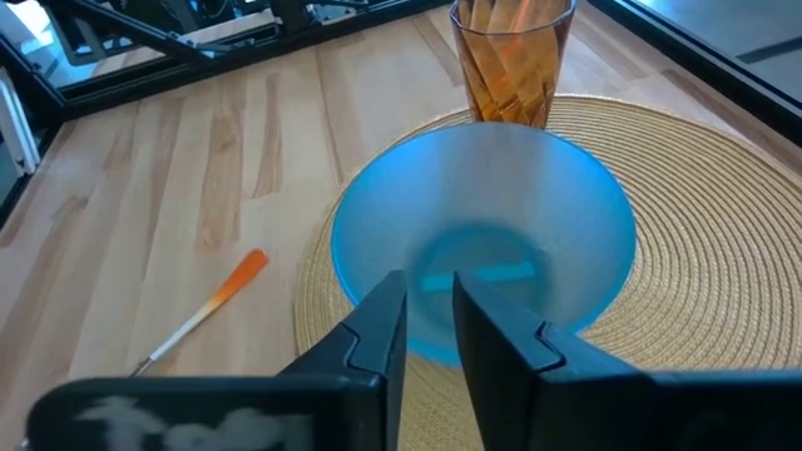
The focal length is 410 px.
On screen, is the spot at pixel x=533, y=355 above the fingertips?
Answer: No.
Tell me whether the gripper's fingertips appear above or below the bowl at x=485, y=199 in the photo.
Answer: Below.
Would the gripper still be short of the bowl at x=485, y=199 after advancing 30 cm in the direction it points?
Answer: No.
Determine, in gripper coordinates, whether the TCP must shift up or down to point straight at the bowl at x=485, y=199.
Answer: Down.
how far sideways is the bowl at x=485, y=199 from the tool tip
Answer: Right: 5.4 cm.
